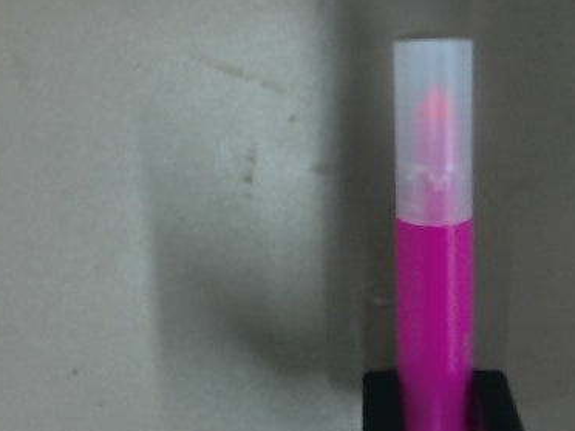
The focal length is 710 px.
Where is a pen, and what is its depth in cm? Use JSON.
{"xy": [433, 79], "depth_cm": 13.9}
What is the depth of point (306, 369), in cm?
16.1
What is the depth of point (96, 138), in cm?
15.3
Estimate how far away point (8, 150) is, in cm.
15.3
